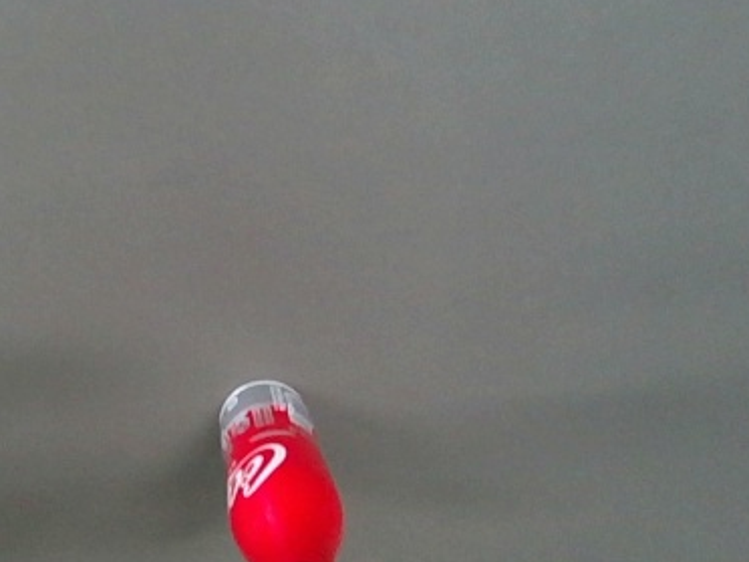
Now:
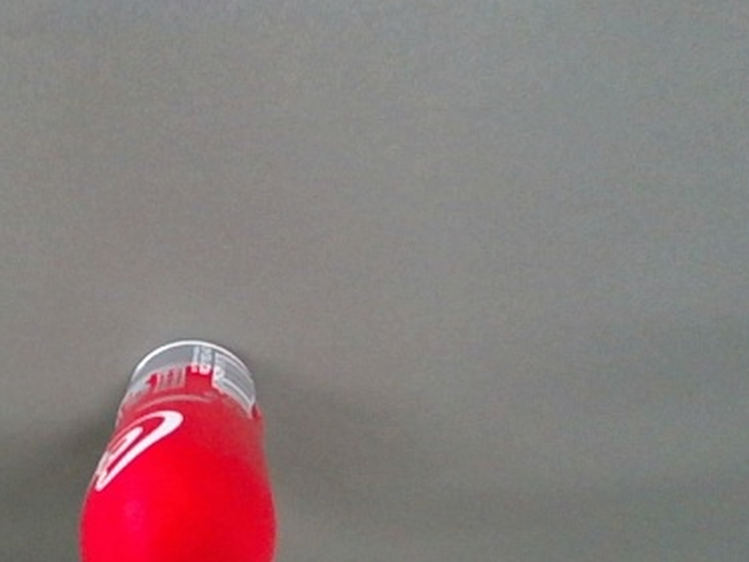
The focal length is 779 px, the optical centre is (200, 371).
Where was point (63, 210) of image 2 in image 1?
[177, 301]
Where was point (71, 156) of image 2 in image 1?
[183, 266]
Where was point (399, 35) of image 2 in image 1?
[405, 188]
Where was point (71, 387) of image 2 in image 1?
[178, 415]
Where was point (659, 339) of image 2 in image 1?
[577, 383]
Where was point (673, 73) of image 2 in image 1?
[588, 211]
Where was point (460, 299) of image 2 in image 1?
[441, 357]
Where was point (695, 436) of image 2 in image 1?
[601, 446]
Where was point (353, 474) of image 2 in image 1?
[366, 471]
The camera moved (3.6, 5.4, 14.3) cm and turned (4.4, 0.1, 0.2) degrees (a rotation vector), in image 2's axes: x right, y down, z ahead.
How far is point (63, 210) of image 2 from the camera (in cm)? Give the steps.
Match in image 1: (177, 301)
Lens distortion: small
With the camera's turn undone = (177, 301) rotated by (-4.4, -0.1, -0.2) degrees = (176, 361)
Shift in y = 361 - 210 = 151 px
Pixels from centre = 361 - 371 = -10 px
Depth = (focal length × move down - pixels from centre × move ahead) / shift = (779 × 5.4 - (-10) × 14.3) / 151 = (4206.6 - (-143)) / 151 = 4349.6 / 151 = 28.8 cm
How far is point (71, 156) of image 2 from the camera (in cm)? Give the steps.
Match in image 1: (183, 266)
Lens distortion: small
With the camera's turn undone = (183, 266) rotated by (-4.4, -0.1, -0.2) degrees = (182, 326)
Shift in y = 326 - 156 = 170 px
Pixels from centre = 326 - 371 = -45 px
Depth = (focal length × move down - pixels from centre × move ahead) / shift = (779 × 5.4 - (-45) × 14.3) / 170 = (4206.6 - (-643.5)) / 170 = 4850.1 / 170 = 28.5 cm
